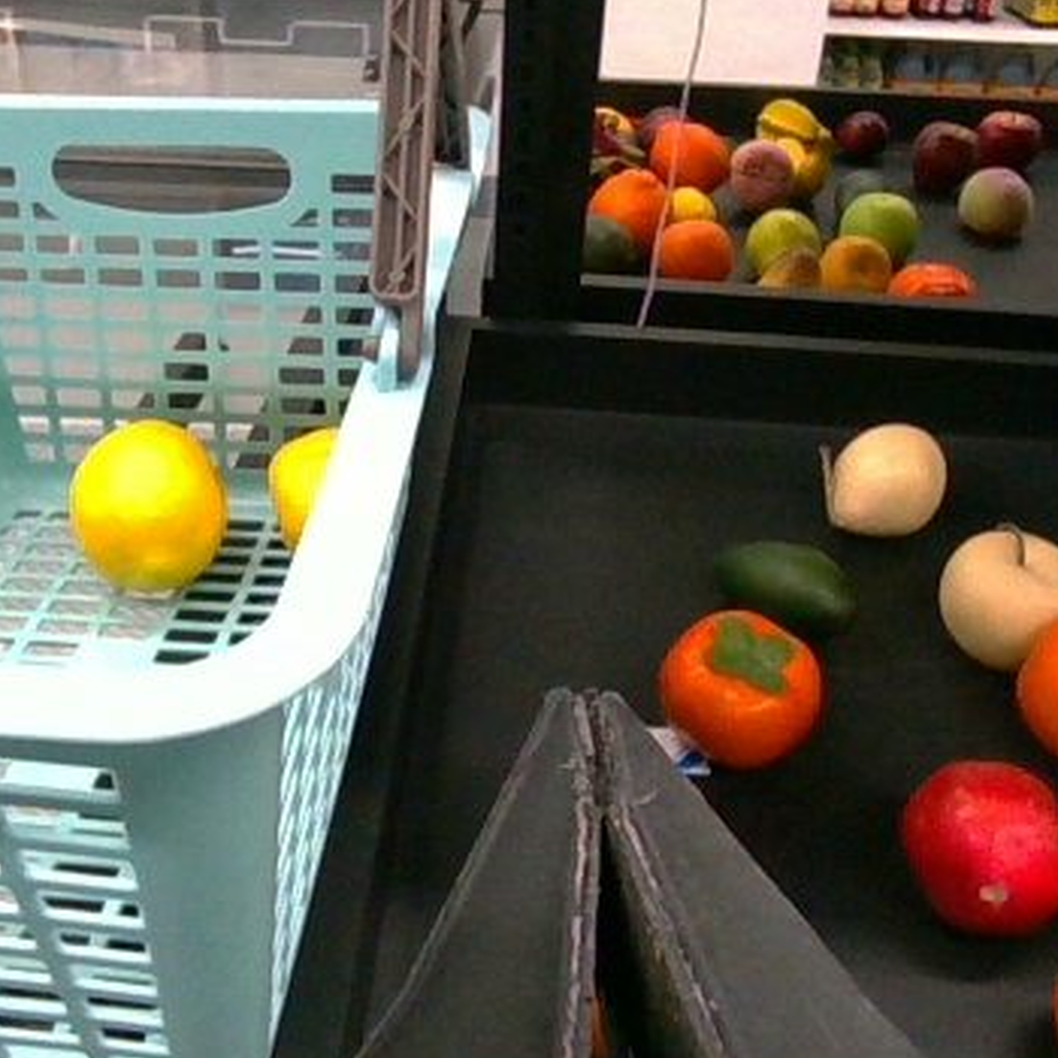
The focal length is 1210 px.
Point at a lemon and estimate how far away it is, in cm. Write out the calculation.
Pixel: (146, 494)
Endpoints: (91, 449), (206, 565)
Span in pixels = sqrt((206 - 91)**2 + (565 - 449)**2) = 163 px
True span ~ 6.8 cm
Distance from the camera = focal length * true span / span in pixels = 1210 * 6.8 / 163 = 50.5 cm
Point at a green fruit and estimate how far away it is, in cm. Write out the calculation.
Pixel: (790, 584)
Endpoints: (719, 552), (851, 612)
Span in pixels = sqrt((851 - 719)**2 + (612 - 552)**2) = 145 px
True span ~ 8.6 cm
Distance from the camera = focal length * true span / span in pixels = 1210 * 8.6 / 145 = 71.8 cm
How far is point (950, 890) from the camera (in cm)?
53.9
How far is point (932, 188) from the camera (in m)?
1.489
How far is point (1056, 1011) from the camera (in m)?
0.493
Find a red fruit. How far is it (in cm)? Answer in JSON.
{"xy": [993, 850], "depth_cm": 53.2}
